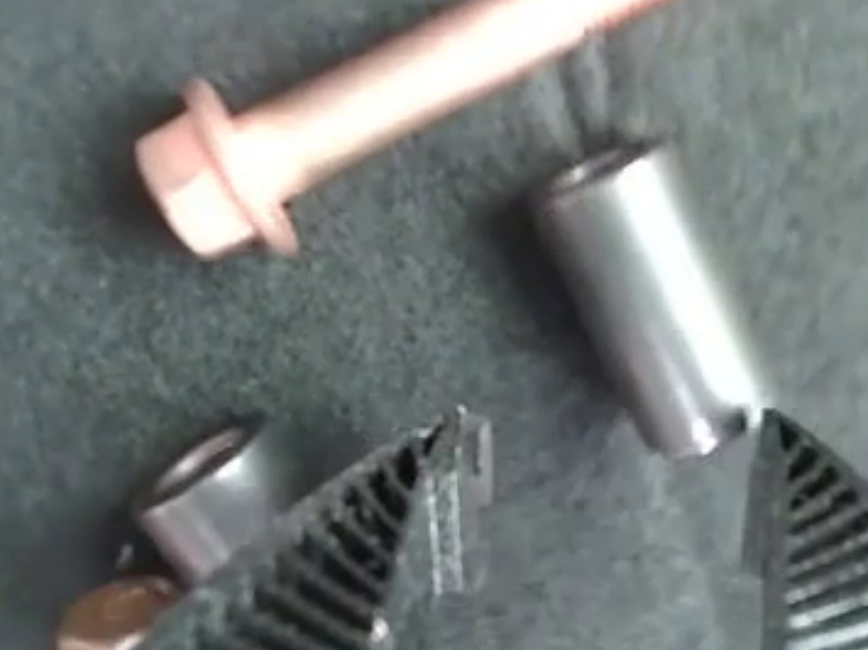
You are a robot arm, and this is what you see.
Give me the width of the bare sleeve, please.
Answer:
0.7 inches
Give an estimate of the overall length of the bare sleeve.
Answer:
1.4 inches
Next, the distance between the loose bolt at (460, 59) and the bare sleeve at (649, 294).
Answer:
1.3 inches
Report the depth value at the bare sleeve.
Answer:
4.8 inches
